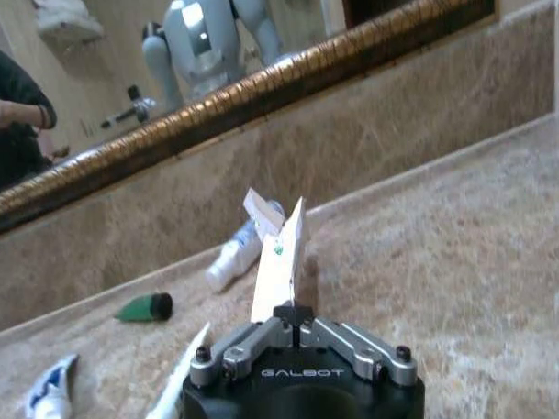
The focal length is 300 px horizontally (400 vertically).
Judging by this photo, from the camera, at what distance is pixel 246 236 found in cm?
40.7

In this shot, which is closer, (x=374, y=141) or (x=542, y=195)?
(x=542, y=195)

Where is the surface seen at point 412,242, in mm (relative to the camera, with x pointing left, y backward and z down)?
(-143, -322, 27)

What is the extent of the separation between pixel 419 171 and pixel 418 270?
19.7 cm

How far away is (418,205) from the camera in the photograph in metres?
0.376

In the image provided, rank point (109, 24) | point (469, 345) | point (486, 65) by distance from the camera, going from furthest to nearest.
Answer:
point (109, 24) → point (486, 65) → point (469, 345)

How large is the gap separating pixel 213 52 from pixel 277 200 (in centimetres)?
86.0

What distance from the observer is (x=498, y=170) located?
36.8 cm

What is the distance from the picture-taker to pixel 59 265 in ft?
1.712

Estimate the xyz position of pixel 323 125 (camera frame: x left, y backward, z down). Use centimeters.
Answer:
(-6.6, -45.1, -9.5)

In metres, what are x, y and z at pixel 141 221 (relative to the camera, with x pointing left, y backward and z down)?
(0.230, -0.498, 0.015)

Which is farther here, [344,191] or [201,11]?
[201,11]

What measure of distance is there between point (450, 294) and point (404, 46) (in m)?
0.289

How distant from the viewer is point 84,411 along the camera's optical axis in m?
0.298

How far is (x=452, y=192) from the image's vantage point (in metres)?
0.370

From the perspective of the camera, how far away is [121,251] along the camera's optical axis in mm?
511

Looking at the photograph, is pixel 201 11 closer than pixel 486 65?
No

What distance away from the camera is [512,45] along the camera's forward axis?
1.361 feet

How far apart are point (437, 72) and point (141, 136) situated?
44.1 cm

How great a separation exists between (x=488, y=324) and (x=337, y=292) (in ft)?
0.420

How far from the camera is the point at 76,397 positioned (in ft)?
1.054

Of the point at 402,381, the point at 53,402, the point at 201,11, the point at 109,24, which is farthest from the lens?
the point at 109,24

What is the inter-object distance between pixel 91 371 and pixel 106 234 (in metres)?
0.205
